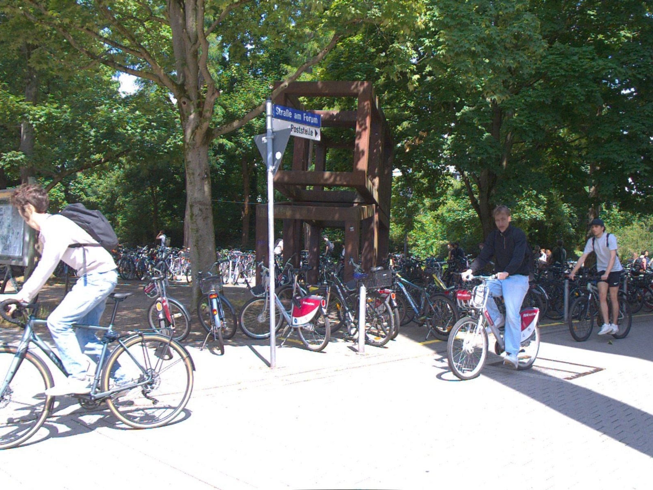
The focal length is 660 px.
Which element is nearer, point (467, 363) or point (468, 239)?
point (467, 363)

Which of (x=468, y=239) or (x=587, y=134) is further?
(x=468, y=239)

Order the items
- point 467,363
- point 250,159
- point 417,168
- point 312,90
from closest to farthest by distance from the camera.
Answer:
1. point 467,363
2. point 312,90
3. point 417,168
4. point 250,159

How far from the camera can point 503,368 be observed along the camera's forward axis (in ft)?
25.8

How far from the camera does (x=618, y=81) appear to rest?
13279mm

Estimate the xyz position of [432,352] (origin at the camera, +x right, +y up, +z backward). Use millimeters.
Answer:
(1403, -1356, -8716)

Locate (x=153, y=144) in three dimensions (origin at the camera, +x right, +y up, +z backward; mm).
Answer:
(-4893, 2698, -18761)

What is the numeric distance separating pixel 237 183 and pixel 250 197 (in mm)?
2045

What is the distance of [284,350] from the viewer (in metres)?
8.53

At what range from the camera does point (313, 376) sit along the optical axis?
725 cm

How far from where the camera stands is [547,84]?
12.9 m

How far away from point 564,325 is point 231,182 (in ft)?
112

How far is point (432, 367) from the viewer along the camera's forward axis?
770 cm

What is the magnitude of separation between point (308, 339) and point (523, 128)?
7120 mm

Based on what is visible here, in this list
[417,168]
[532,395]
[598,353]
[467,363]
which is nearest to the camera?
[532,395]

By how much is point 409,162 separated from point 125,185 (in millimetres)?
23271

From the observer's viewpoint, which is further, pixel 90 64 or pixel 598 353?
pixel 90 64

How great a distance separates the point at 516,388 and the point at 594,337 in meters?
4.48

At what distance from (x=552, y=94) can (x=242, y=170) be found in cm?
3224

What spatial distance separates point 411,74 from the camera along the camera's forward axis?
8.62 meters

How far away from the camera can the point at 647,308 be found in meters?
18.3

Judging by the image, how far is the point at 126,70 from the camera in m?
10.5

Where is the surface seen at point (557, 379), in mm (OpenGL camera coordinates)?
(2574, -1428, -7294)
